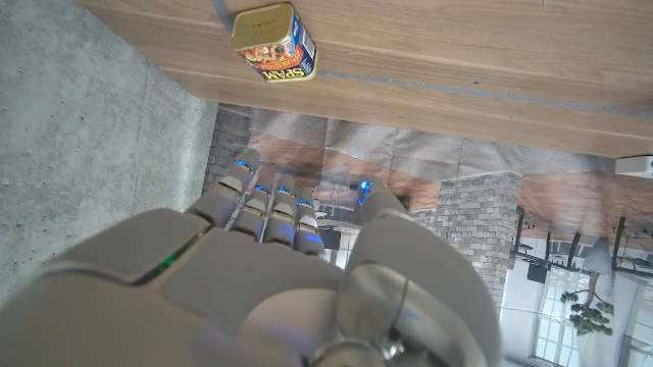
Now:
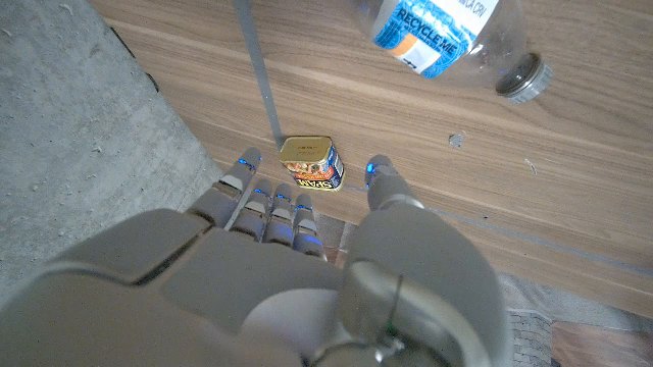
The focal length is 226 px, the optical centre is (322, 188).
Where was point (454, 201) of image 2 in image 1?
[444, 68]
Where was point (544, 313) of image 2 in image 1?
[517, 170]
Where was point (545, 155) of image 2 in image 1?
out of view
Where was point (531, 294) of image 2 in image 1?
[508, 156]
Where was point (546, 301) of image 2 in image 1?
[521, 159]
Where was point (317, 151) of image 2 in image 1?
[278, 26]
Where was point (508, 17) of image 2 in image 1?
out of view
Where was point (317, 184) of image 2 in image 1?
[287, 73]
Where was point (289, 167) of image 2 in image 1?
[248, 57]
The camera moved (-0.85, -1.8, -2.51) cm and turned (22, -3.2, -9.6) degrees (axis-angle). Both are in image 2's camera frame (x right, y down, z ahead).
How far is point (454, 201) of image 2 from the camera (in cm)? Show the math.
Same point in image 1: (444, 68)
Lens distortion: small, but non-square pixels can throw off triangulation
Depth by eye ≈ 41.8 cm
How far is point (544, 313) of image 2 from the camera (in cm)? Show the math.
Same point in image 1: (517, 170)
Lens distortion: small, but non-square pixels can throw off triangulation
Depth by eye ≈ 67.2 cm
